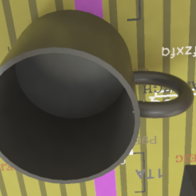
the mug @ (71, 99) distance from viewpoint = 27.2 centimeters.
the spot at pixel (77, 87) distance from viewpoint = 26.6 centimeters.
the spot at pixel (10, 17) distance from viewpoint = 24.5 centimeters.
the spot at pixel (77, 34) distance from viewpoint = 19.6 centimeters.
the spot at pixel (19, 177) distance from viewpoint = 31.6 centimeters.
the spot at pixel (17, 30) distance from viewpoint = 25.0 centimeters.
